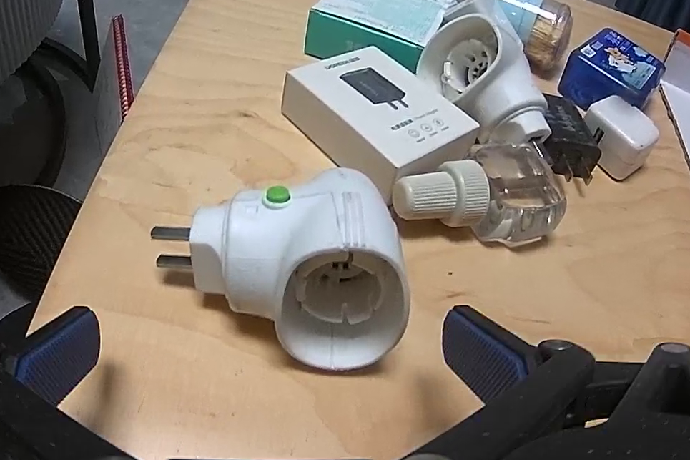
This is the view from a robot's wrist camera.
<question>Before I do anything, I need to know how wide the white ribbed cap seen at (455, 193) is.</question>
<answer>0.9 inches</answer>
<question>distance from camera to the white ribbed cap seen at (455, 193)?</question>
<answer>The white ribbed cap seen at (455, 193) sits about 8.0 inches away.</answer>
